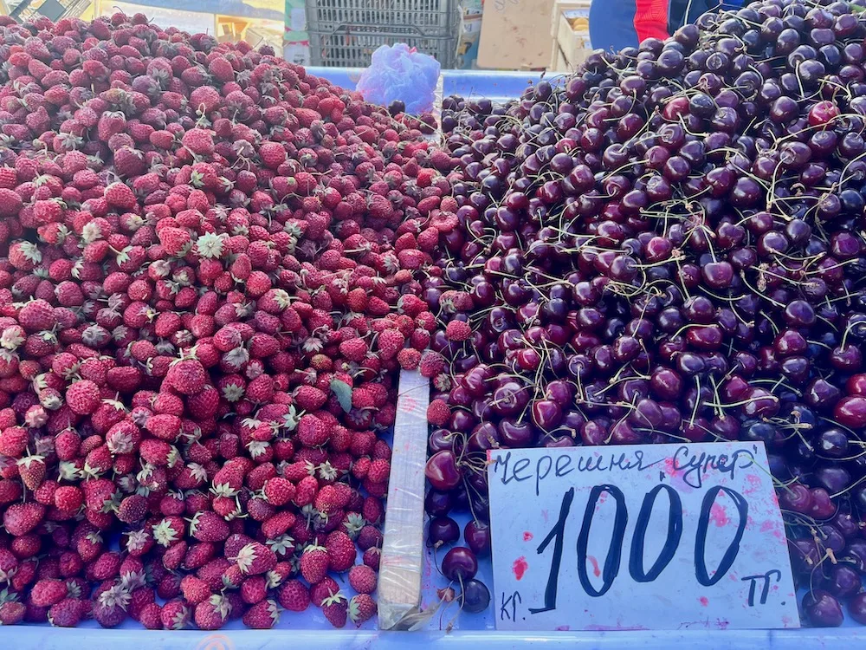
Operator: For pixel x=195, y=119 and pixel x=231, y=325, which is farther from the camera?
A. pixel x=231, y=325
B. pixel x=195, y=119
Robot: B. pixel x=195, y=119
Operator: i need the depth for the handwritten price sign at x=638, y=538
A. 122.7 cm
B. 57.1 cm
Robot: B. 57.1 cm
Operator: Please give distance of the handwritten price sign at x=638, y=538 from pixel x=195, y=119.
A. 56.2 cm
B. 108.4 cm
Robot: A. 56.2 cm
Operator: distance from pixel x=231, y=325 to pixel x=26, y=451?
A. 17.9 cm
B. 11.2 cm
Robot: A. 17.9 cm
